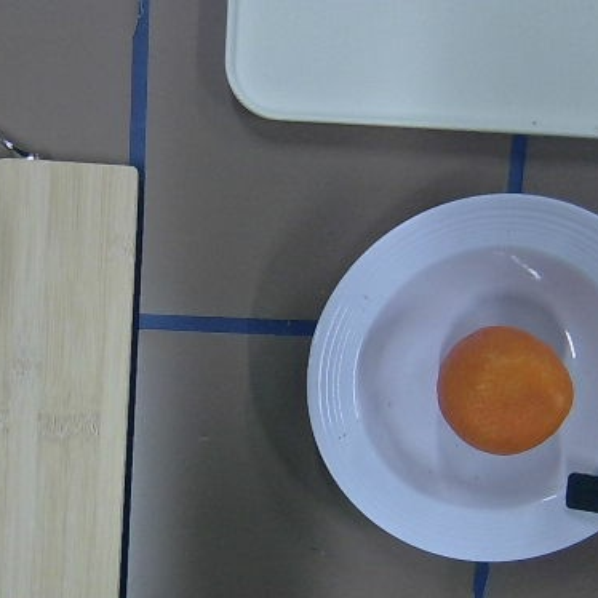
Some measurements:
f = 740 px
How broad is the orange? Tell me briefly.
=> Around 7.4 centimetres, I'd say.
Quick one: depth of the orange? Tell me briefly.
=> It's about 42.3 centimetres away.
